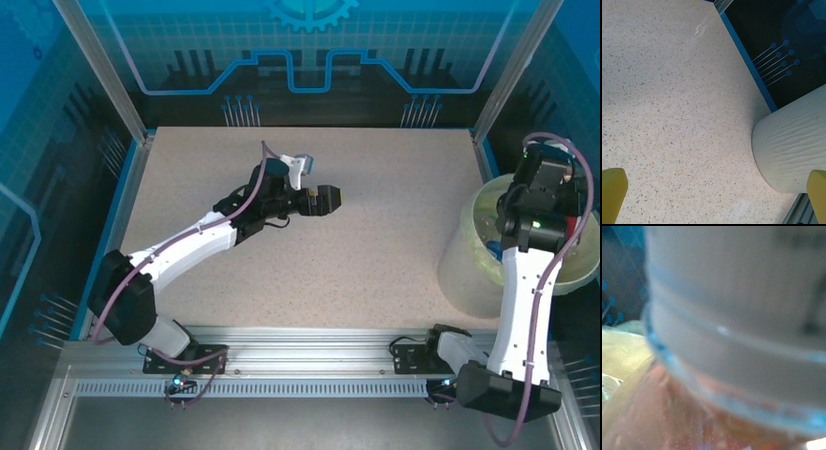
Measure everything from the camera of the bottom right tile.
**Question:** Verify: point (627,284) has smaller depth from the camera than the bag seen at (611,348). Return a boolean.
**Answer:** False

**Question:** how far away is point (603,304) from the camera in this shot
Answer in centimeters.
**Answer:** 39.3 centimeters.

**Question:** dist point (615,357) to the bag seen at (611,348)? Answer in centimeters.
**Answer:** 1.3 centimeters.

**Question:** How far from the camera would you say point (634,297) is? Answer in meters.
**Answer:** 0.326 meters.

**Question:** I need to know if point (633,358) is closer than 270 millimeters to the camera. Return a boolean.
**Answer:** True

